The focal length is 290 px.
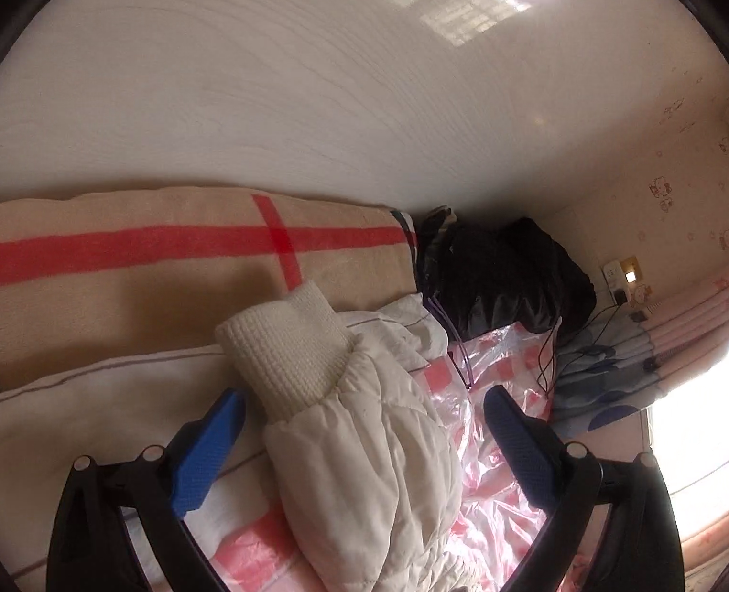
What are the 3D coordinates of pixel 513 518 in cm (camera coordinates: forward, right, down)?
(50.9, 37.5, 55.2)

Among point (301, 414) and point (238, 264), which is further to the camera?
point (238, 264)

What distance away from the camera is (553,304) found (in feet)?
1.679

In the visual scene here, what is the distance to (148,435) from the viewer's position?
81 millimetres

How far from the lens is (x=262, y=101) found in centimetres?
14.9

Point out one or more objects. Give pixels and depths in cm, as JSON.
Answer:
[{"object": "beige blanket", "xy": [125, 276], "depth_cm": 10.2}]

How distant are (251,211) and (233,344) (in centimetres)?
11.1

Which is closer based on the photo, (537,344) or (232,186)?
(232,186)

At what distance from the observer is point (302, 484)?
0.323 feet

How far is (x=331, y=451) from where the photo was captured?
0.341ft

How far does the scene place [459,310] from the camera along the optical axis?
0.423 meters

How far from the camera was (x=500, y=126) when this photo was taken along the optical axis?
281 millimetres

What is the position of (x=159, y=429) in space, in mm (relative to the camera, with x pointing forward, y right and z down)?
(86, -81, 51)

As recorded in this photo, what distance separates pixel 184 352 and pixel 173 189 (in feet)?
0.333

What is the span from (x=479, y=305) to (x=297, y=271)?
325 mm

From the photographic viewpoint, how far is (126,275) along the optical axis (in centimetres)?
10.3

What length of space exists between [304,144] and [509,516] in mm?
830

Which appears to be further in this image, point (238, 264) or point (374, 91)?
point (374, 91)
